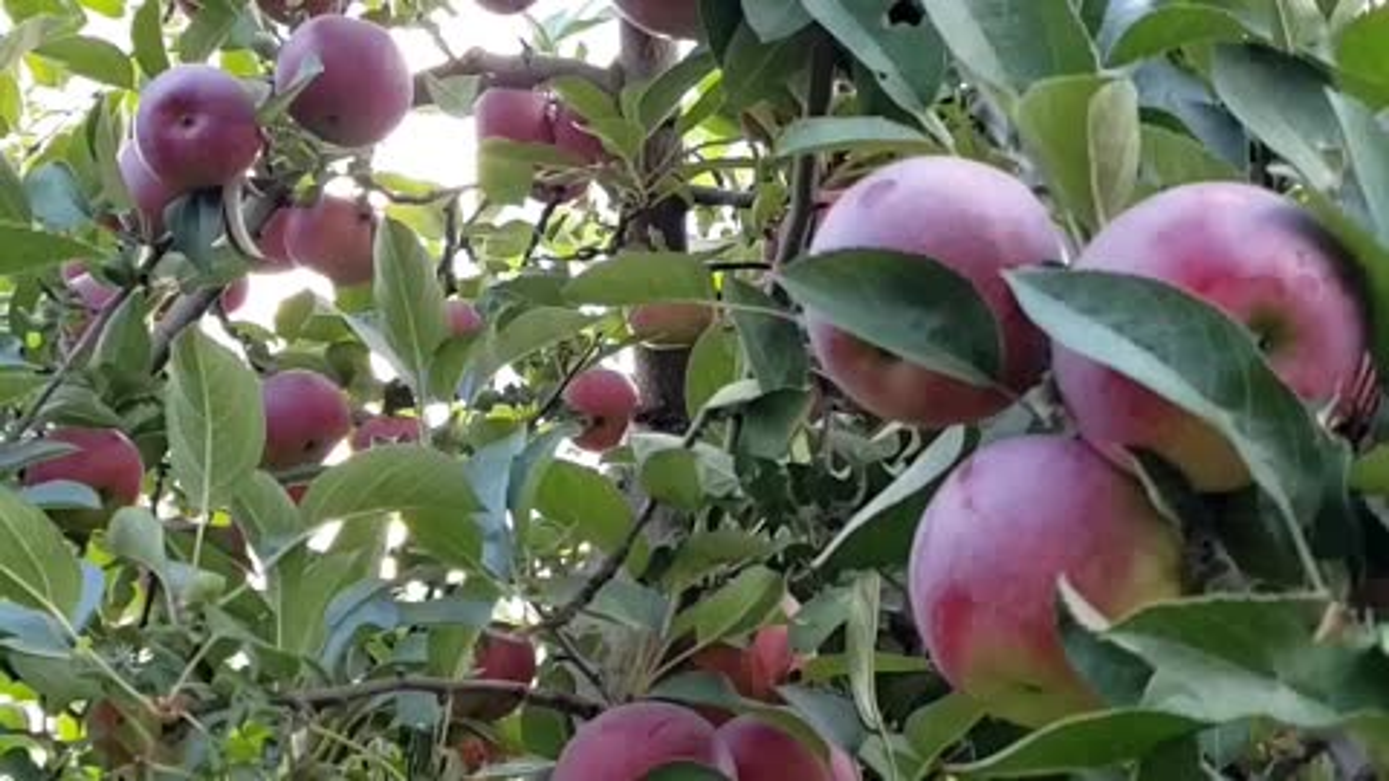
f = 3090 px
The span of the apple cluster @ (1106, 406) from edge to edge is 12.8cm.
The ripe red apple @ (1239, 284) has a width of 7.3cm.
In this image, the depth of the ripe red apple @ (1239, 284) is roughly 72.0cm.
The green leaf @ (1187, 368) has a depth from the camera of 68.9cm.
